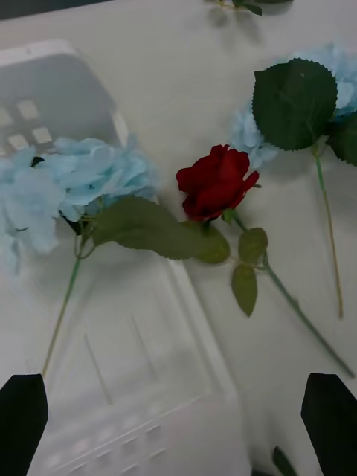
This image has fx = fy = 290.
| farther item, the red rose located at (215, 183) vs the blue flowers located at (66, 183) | the red rose |
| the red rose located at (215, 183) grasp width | 6.0 centimetres |
